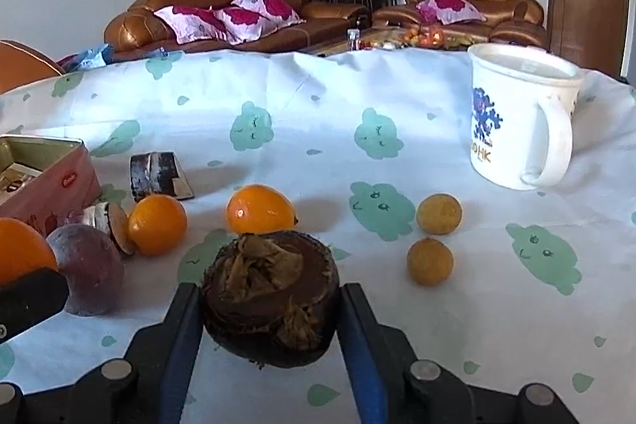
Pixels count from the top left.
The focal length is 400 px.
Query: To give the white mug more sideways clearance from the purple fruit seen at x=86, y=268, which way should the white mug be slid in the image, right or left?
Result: right
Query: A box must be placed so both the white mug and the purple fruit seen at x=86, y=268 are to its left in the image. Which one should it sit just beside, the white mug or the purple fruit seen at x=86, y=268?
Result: the white mug
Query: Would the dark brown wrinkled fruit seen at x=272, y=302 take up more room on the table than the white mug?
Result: no
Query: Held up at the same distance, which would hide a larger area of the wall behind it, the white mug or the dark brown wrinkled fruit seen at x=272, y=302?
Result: the white mug
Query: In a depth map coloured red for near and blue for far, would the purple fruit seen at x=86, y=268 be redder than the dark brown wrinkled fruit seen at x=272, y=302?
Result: no
